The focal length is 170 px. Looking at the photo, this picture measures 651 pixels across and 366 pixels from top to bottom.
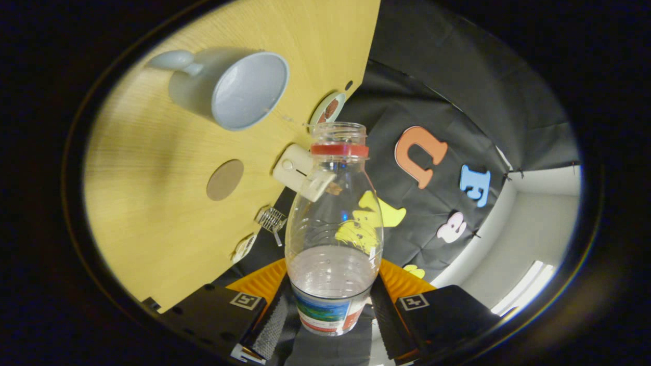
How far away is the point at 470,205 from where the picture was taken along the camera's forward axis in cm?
83.6

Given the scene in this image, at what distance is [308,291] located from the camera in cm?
8.5

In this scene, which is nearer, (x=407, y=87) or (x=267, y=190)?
(x=267, y=190)

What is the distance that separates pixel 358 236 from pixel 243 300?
0.075 m

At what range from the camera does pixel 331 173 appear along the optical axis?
0.090 meters

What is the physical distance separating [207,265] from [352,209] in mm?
533

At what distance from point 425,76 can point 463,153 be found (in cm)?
56.3

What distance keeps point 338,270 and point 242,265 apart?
3.712 feet

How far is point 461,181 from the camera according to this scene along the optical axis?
0.809 m

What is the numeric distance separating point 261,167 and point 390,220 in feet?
2.330

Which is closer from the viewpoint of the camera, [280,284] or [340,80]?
[280,284]

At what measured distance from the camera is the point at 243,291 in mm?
74

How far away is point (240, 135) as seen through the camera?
0.257 metres

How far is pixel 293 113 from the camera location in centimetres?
38.3

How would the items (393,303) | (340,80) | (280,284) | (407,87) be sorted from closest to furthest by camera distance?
(393,303), (280,284), (340,80), (407,87)

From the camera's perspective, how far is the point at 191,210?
0.222m

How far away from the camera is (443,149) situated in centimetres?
77.0

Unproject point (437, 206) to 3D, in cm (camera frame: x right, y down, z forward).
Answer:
(65.0, 15.1, 83.3)

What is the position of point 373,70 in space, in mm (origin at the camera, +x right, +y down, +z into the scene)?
(248, -710, 705)

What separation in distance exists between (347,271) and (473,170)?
1.192 metres

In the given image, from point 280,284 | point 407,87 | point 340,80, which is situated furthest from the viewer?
point 407,87

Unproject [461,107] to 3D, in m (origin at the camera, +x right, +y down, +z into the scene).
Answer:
(0.761, -0.509, 0.637)
